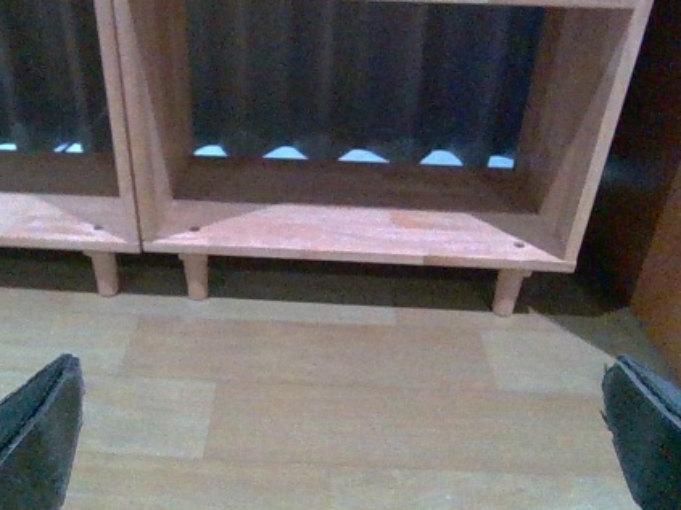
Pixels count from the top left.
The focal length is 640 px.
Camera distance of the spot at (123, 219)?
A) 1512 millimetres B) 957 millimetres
B) 957 millimetres
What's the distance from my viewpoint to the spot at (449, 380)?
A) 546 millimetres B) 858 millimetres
B) 858 millimetres
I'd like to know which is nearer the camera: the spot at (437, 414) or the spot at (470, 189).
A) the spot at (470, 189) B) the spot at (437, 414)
B) the spot at (437, 414)
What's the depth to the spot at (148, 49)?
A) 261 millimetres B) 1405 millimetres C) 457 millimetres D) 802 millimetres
D) 802 millimetres
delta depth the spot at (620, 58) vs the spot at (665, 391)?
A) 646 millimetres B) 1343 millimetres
A) 646 millimetres
